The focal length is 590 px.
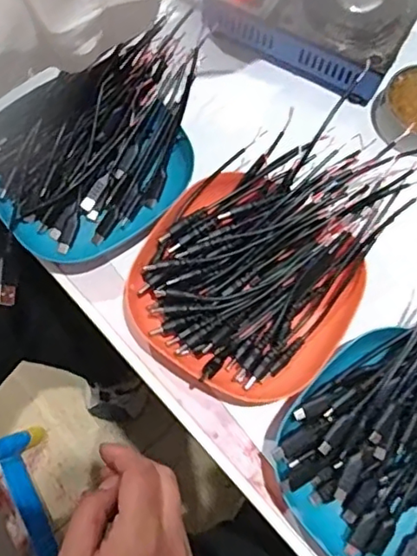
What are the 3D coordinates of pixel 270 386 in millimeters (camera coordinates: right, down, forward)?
(38, 69, 384)

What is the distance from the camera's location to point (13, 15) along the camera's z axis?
0.981ft

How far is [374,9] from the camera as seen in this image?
1.386 ft

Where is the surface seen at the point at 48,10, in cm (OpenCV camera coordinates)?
(-8.7, -14.5, 30.2)

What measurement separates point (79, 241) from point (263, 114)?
178mm

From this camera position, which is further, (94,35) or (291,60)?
(291,60)

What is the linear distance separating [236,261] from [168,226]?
52mm

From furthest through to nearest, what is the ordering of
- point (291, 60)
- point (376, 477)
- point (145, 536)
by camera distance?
point (291, 60) > point (376, 477) > point (145, 536)

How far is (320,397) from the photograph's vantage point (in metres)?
0.368

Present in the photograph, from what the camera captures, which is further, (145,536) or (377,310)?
(377,310)

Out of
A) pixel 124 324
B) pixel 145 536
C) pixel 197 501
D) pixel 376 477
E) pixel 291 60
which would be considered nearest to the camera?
pixel 145 536

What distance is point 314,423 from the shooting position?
364 mm

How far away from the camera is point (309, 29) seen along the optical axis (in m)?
0.430

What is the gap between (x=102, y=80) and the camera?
1.358 feet

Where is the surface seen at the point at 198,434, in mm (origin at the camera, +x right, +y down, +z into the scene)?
(-7, 101, 391)

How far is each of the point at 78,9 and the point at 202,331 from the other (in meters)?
0.208

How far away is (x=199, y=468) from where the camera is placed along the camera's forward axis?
2.885 ft

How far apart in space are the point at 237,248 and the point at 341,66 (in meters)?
0.165

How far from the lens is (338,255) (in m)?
0.392

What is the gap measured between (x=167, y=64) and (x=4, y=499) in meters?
0.697

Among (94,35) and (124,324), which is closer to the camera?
(94,35)

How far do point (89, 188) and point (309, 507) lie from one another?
25.4 centimetres

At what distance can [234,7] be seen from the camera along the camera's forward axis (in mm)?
437
